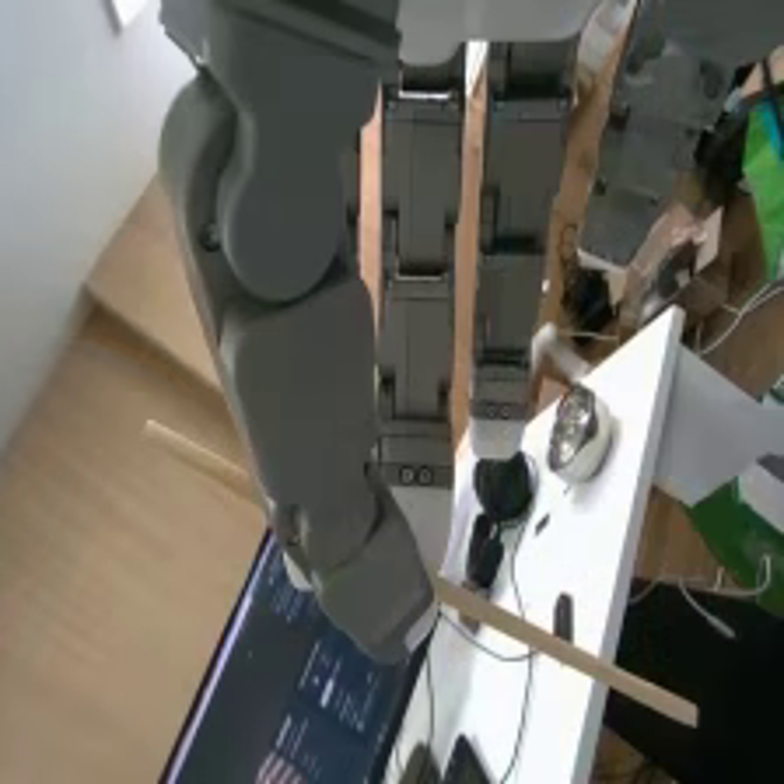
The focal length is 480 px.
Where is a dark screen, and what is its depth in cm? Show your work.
Pixel: (302, 673)
Edge pixels: (215, 657), (392, 733)
Size in pixels = √((392 - 215)² + (733 - 657)²) = 193 px
Physical size ≈ 31.5 cm
Depth = focal length · physical size / size in pixels = 480 · 31.5 / 193 = 78.3 cm
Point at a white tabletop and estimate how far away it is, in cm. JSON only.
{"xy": [614, 411], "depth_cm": 70.3}
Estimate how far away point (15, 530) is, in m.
2.332
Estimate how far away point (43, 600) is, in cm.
227.3
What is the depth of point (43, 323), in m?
2.310
